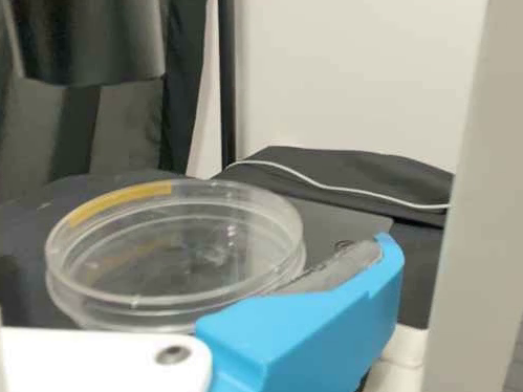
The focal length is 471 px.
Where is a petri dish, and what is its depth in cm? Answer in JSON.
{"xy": [180, 253], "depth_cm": 19.1}
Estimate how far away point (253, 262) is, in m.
0.181
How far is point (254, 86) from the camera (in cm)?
89.1
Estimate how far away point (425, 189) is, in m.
0.783
